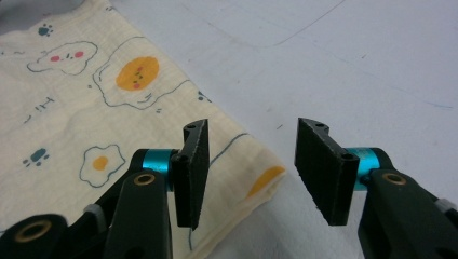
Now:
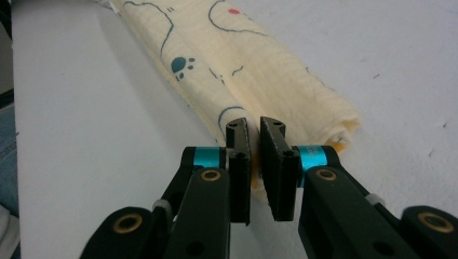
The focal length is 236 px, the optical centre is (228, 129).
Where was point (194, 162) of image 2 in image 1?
on the gripper
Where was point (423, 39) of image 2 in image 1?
[324, 89]
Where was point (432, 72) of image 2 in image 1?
[329, 123]
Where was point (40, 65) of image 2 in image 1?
out of view
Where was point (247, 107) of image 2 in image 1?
hidden
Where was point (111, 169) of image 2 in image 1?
hidden
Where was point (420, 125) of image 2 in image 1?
hidden
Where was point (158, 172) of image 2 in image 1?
hidden
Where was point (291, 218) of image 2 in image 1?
on the gripper
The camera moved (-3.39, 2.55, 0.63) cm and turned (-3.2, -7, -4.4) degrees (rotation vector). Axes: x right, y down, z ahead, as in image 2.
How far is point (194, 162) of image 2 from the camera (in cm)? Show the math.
In image 1: it moves with the camera, so can't triangulate
Depth by eye ≈ 8.2 cm
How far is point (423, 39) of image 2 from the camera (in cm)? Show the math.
In image 1: (324, 89)
Lens distortion: small
With the camera's turn undone = (324, 89) rotated by (3.2, 7, 4.4) degrees = (364, 82)
Disparity in x = 364 - 423 = -59 px
Pixels from centre = 364 - 228 = 136 px
Depth = (focal length × move right - pixels from centre × move ahead) / disparity = (236 × (-3.39) - 136 × 0.63) / (-59) = (-800.04 - 85.68) / (-59) = -885.72 / (-59) = 15.0 cm
